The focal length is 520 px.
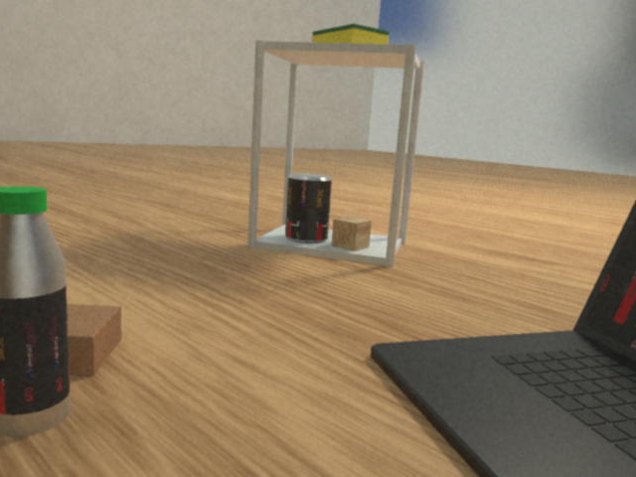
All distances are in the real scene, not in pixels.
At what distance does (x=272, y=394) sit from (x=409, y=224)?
83.9 centimetres

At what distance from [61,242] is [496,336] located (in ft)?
2.141

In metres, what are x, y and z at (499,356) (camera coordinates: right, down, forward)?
(0.162, 0.105, 0.462)

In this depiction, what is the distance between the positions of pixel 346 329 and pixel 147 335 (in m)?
0.196

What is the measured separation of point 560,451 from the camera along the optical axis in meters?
0.327

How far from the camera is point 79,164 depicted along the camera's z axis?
201.3 centimetres

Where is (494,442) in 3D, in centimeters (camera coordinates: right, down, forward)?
(11.3, 13.1, 33.2)

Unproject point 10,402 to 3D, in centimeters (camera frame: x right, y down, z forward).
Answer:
(-19.0, 10.1, 31.9)

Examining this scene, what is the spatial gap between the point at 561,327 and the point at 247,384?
0.374 m

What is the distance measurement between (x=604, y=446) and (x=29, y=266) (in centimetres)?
37.7

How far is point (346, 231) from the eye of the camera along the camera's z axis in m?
0.832

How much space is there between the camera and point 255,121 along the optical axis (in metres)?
0.807

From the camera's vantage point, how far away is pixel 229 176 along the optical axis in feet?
6.393

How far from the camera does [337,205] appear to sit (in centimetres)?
140.1

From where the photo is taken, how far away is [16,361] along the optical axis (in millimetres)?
314

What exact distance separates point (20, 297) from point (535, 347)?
1.410 ft

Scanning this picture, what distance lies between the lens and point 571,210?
1635 millimetres

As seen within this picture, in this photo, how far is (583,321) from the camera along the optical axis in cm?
53.7
